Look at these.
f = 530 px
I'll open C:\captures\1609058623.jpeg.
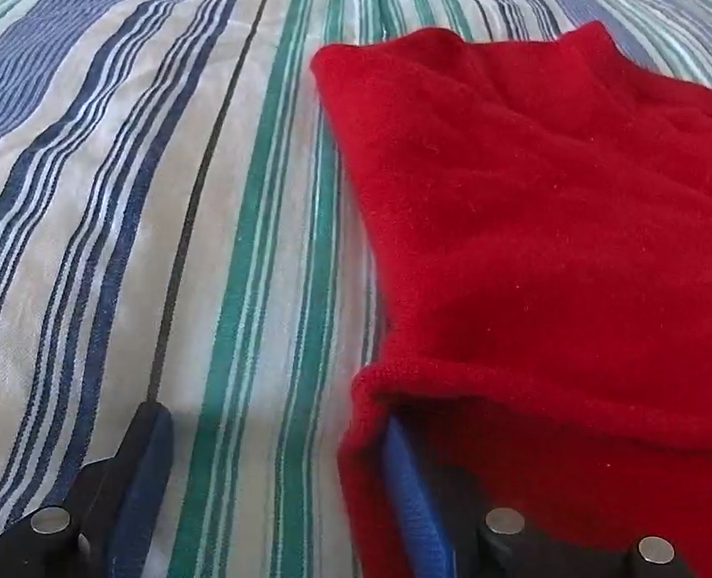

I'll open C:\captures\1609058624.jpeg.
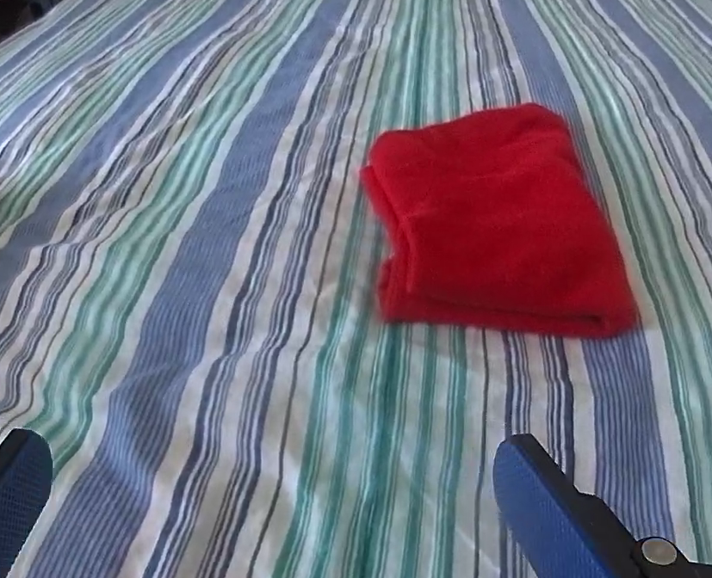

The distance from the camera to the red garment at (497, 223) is 0.41 m.
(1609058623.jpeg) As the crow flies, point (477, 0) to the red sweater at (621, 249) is 0.22 m.
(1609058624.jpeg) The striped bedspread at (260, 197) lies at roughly 0.47 m from the camera.
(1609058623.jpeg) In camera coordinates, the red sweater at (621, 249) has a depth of 0.15 m.
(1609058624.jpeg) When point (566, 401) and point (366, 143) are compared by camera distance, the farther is point (366, 143).
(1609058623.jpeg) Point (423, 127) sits 0.16 m from the camera.
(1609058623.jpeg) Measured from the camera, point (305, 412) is 0.11 m away.
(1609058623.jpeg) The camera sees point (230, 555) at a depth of 0.09 m.
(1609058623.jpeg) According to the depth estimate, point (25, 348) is 0.10 m from the camera.
